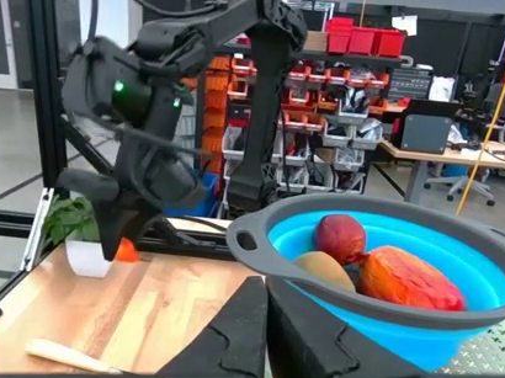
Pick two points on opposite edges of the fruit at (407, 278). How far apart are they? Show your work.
Actual size ≈ 7.6 cm
Opposite edges: (360, 266), (458, 291)
Apparent size = √((458 − 360)² + (291 − 266)²) = 101 px
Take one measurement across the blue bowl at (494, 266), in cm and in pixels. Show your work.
Actual size ≈ 18.8 cm
Opposite edges: (283, 202), (500, 320)
Apparent size = √((500 − 283)² + (320 − 202)²) = 247 px
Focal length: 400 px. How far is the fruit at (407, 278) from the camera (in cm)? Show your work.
Depth = focal length × actual size / apparent size = 400 × 7.6 / 101 = 30.1 cm
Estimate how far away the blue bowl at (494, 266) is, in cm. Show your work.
Depth = focal length × actual size / apparent size = 400 × 18.8 / 247 = 30.4 cm
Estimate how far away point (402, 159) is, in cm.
212.7
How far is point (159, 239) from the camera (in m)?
0.752
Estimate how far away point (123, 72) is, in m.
0.377
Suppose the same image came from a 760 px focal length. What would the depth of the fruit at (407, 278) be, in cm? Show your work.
Depth = focal length × actual size / apparent size = 760 × 7.6 / 101 = 57.2 cm
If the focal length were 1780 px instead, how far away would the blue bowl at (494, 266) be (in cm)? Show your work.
Depth = focal length × actual size / apparent size = 1780 × 18.8 / 247 = 135.5 cm
